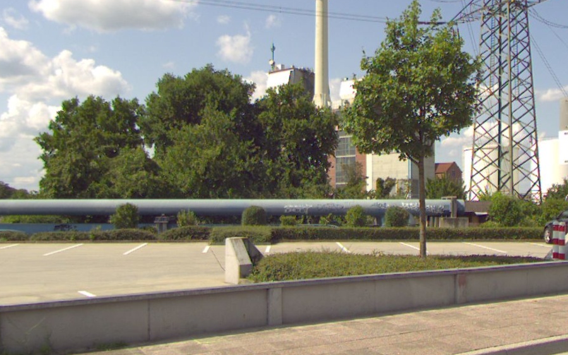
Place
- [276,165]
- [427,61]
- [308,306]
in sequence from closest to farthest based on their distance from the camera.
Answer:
[308,306], [427,61], [276,165]

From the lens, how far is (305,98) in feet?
226

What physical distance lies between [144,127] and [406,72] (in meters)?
61.0

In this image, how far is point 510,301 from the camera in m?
8.62

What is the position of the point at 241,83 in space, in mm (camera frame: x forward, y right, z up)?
(75294, -5190, 10954)

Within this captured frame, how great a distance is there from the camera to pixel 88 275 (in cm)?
1285

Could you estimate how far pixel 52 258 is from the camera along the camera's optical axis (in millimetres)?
17196

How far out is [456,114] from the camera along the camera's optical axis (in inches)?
406

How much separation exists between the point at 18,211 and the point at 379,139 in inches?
1442

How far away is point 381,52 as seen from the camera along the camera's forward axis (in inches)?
419

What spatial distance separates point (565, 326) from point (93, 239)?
65.5ft

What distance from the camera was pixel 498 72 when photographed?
69.2 m

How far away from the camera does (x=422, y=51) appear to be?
1014 centimetres

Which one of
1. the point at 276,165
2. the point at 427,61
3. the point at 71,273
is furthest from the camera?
the point at 276,165

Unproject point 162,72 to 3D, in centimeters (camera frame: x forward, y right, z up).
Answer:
(7261, -1409, 1172)

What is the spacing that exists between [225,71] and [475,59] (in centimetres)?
6398

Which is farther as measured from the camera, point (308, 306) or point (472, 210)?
point (472, 210)

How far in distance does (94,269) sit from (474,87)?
9.03 m

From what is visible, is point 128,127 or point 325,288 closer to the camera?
point 325,288

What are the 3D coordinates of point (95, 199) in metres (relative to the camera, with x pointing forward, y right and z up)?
(36.98, -11.19, -1.28)

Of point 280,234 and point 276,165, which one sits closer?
point 280,234

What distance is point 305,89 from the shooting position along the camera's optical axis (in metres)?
70.5

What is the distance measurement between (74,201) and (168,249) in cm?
1950
